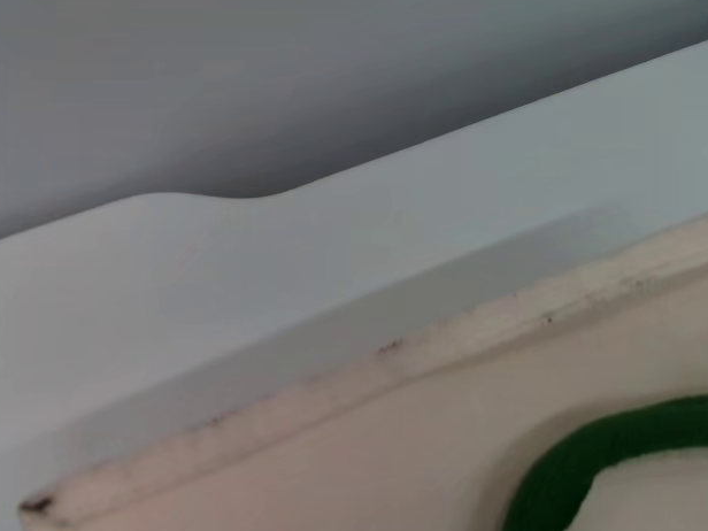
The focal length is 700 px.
### The point at (77,222) is how far from the point at (51,464)? In cm, please. A rough figure will do.
9

### Could you work out the distance between the point at (368,299) and the point at (74,414)? In cm, please. A rough figure will do.
11

### Report the depth difference of the point at (639,81) with respect to the point at (51,464). In cm, please. A rough figure will do.
11

### What is the distance between the camera and the point at (74,414)? In cm, please. A rough figure will do.
24

### What distance separates the point at (81,458) from the camera? In cm, please. A rough figure will do.
23

